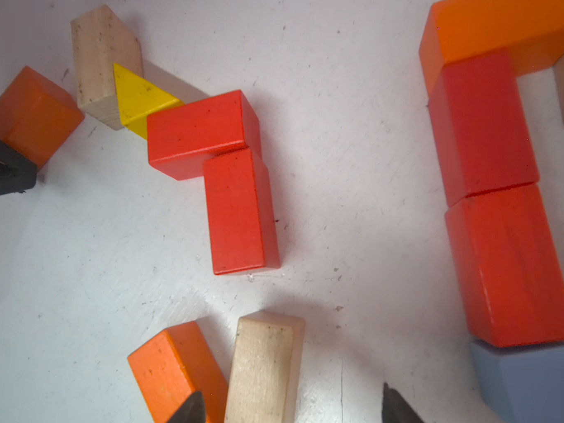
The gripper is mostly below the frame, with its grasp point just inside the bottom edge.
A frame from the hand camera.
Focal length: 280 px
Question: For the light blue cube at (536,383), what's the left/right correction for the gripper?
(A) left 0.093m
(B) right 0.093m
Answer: B

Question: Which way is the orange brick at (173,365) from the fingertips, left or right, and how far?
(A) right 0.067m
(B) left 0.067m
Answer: B

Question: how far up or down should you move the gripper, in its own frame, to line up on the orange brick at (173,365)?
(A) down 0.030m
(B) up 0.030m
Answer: A

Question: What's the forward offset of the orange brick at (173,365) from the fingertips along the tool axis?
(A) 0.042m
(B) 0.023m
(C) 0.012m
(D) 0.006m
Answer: A

